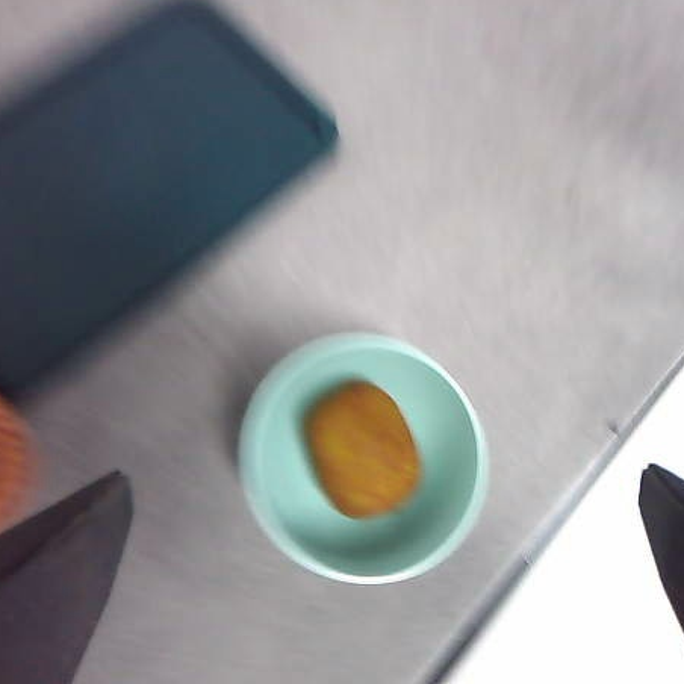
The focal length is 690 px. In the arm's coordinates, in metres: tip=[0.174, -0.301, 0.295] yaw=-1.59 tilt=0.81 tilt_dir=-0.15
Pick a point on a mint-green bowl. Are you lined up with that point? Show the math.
Mint-green bowl: at (395, 547)
Where the gripper would land if lowered vertically: (323, 595)
Gap right in the image ≈ 0.035 m
Gap up in the image ≈ 0.021 m
Image right, in the arm's axes = (cos(yaw), sin(yaw)) = (cos(-1.59), sin(-1.59)) = (-0.019, -1.000)
Image up, in the arm's axes = (-sin(yaw), cos(yaw)) = (1.000, -0.019)
Move = gap right × image right + gap up × image up = 0.035 × (-0.019, -1.000) + 0.021 × (1.000, -0.019) = (0.020, -0.035) m
Target = tip + move = (0.174, -0.301) + (0.020, -0.035) = (0.194, -0.336) m
Length of the move = √(0.020² + (-0.035)²) = 0.040 m
Lined up (within 0.02 m)? 0.040 ≥ 0.02, so no
